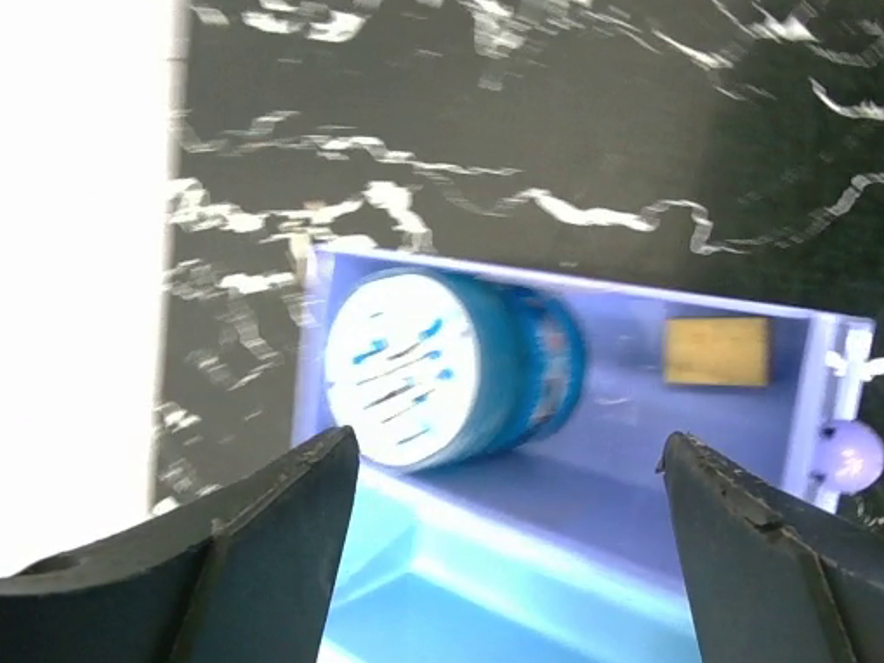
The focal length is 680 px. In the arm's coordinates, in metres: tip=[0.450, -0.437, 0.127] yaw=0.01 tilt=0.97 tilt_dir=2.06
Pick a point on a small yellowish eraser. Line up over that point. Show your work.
Small yellowish eraser: at (707, 351)
Going straight down, the gripper lands at: (678, 402)
Error right in the picture ≈ 0.012 m
Error up in the picture ≈ 0.019 m
Picture right, in the arm's axes = (cos(yaw), sin(yaw)) = (cos(0.01), sin(0.01)) = (1.000, 0.010)
Picture up, in the arm's axes = (-sin(yaw), cos(yaw)) = (-0.010, 1.000)
Move = error right * picture right + error up * picture up = 0.012 * (1.000, 0.010) + 0.019 * (-0.010, 1.000) = (0.012, 0.019) m
New position = tip + move = (0.450, -0.437) + (0.012, 0.019) = (0.462, -0.418) m
Length of the move = sqrt(0.012^2 + 0.019^2) = 0.022 m
Already lined up (within 0.02 m)? 0.022 >= 0.02, so no
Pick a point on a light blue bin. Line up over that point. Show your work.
Light blue bin: at (509, 592)
Going straight down, the gripper lands at: (678, 402)
Error right in the picture ≈ -0.073 m
Error up in the picture ≈ -0.085 m
Picture right, in the arm's axes = (cos(yaw), sin(yaw)) = (cos(0.01), sin(0.01)) = (1.000, 0.010)
Picture up, in the arm's axes = (-sin(yaw), cos(yaw)) = (-0.010, 1.000)
Move = error right * picture right + error up * picture up = -0.073 * (1.000, 0.010) + (-0.085) * (-0.010, 1.000) = (-0.072, -0.086) m
New position = tip + move = (0.450, -0.437) + (-0.072, -0.086) = (0.378, -0.523) m
Length of the move = sqrt((-0.072)^2 + (-0.086)^2) = 0.112 m
Already lined up (within 0.02 m)? 0.112 >= 0.02, so no
